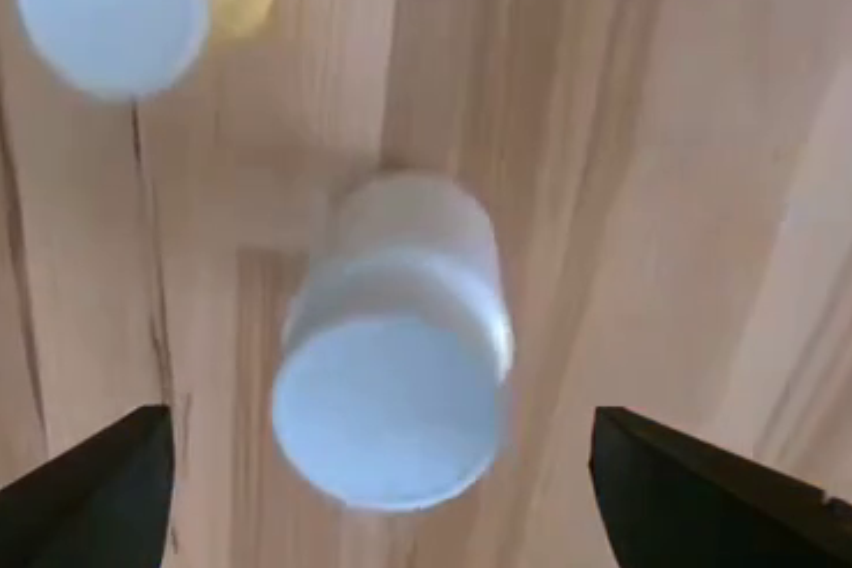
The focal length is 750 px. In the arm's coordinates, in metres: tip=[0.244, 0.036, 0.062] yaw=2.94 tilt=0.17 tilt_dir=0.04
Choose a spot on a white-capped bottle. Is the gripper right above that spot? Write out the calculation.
White-capped bottle: at (393, 342)
Where the gripper would land: (394, 427)
Error right in the picture ≈ -0.001 m
Error up in the picture ≈ 0.014 m
Picture right, in the arm's axes = (cos(yaw), sin(yaw)) = (cos(2.94), sin(2.94)) = (-0.980, 0.200)
Picture up, in the arm's axes = (-sin(yaw), cos(yaw)) = (-0.200, -0.980)
Move = error right * picture right + error up * picture up = -0.001 * (-0.980, 0.200) + 0.014 * (-0.200, -0.980) = (-0.002, -0.014) m
New position = tip + move = (0.244, 0.036) + (-0.002, -0.014) = (0.242, 0.022) m
Length of the move = sqrt((-0.002)^2 + (-0.014)^2) = 0.014 m
Lined up (within 0.02 m)? 0.014 < 0.02, so yes
